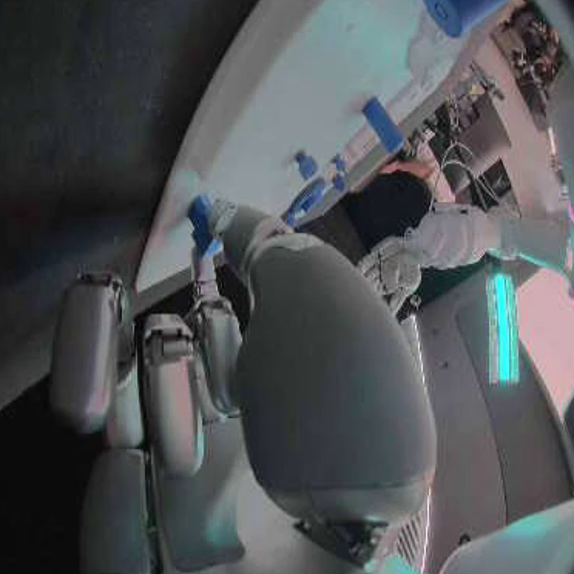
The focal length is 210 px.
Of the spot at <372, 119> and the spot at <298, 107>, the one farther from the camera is the spot at <372, 119>.
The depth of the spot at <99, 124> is 43 millimetres.
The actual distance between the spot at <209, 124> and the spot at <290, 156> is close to 68 millimetres.
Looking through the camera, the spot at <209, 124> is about 73 millimetres away.
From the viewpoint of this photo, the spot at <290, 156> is 130 millimetres away.
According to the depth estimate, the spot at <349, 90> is 101 millimetres from the camera.
